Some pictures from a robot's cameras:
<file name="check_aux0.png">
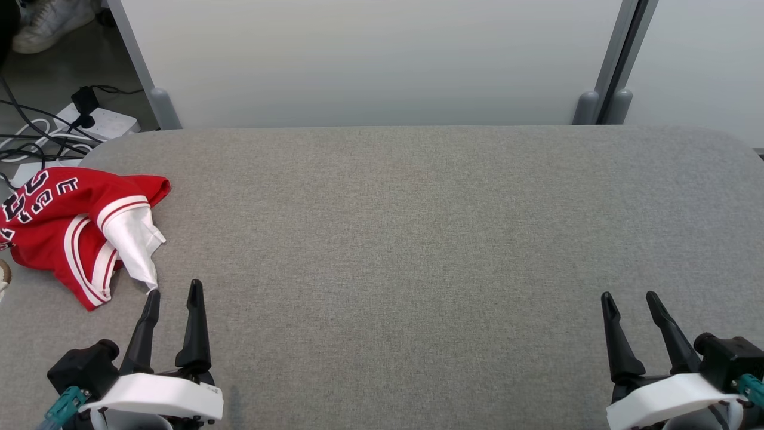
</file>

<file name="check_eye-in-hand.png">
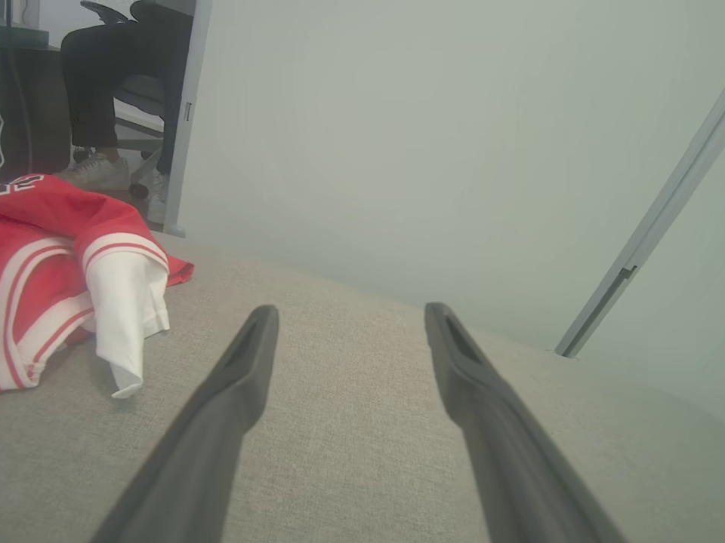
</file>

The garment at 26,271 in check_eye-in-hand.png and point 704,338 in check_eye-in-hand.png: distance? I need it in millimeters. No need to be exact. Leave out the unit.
1295
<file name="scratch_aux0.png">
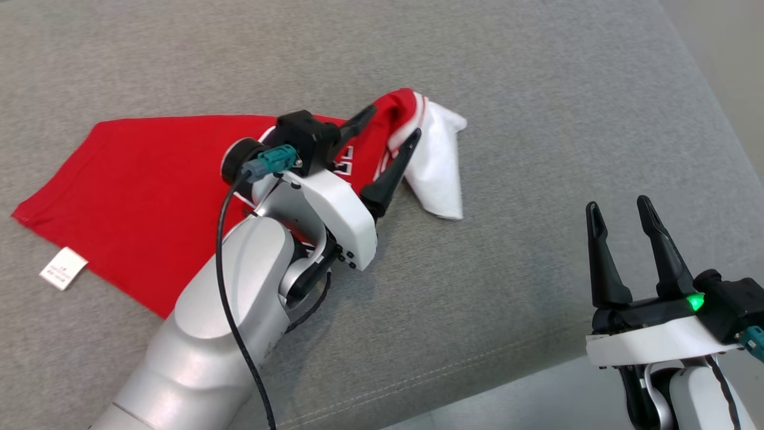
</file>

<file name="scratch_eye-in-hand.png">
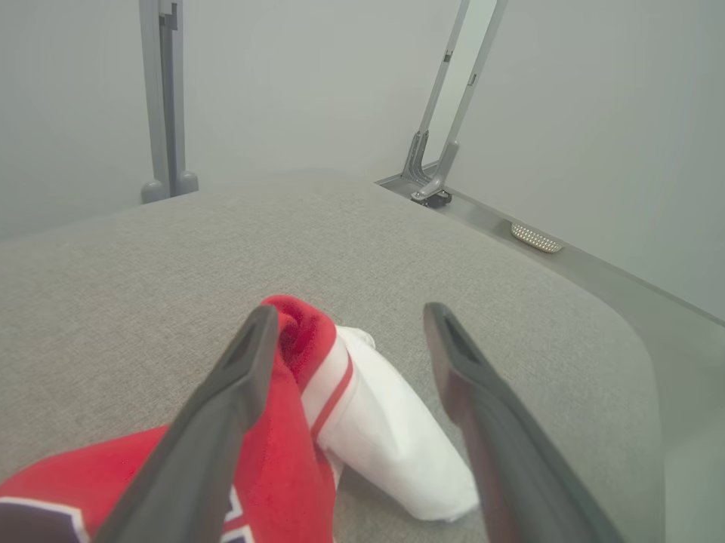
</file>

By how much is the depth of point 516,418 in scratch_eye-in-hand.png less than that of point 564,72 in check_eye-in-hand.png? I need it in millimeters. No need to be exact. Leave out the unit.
640
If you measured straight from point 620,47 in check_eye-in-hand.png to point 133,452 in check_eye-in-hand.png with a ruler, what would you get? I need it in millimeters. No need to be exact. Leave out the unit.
944
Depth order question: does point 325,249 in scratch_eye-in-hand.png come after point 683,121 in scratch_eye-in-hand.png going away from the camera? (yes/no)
no
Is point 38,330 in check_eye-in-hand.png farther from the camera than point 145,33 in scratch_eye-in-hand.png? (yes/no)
no
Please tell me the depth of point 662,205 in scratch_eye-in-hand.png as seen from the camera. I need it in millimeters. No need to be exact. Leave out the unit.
821
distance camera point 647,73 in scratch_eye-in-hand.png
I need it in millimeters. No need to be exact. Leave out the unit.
768
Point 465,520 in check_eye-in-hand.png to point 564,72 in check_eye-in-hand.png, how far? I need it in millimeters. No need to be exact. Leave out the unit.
783
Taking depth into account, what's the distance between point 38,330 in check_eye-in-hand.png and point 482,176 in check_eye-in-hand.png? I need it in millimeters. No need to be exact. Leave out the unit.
762
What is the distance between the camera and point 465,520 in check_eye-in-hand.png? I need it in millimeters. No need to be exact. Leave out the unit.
254
